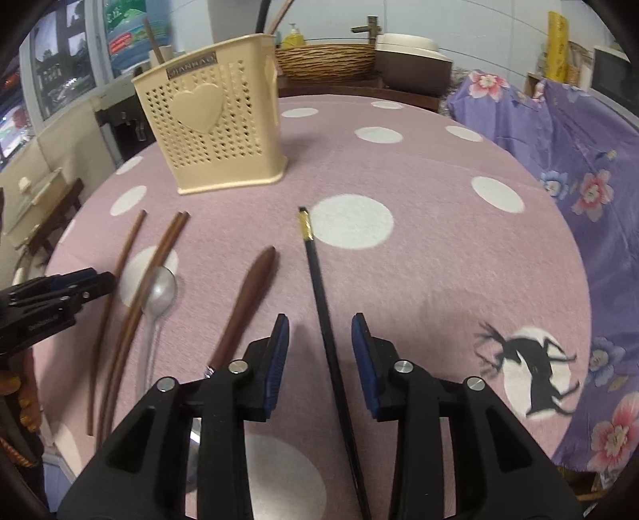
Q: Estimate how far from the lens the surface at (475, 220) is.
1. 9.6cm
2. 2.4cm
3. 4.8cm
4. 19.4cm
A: 4. 19.4cm
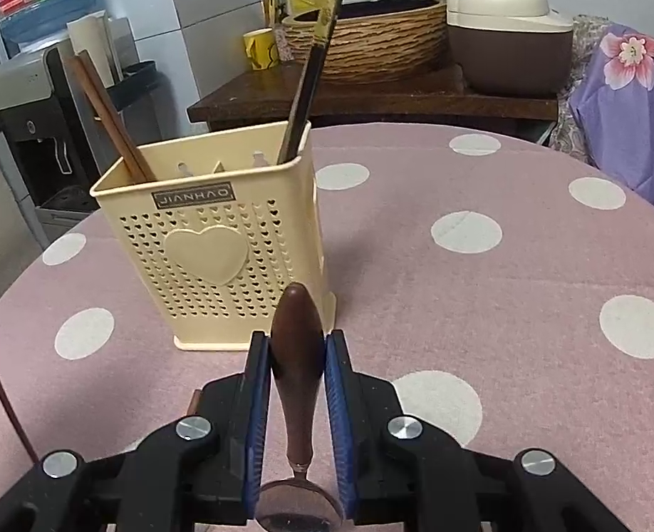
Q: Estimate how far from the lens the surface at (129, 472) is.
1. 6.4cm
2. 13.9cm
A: 1. 6.4cm
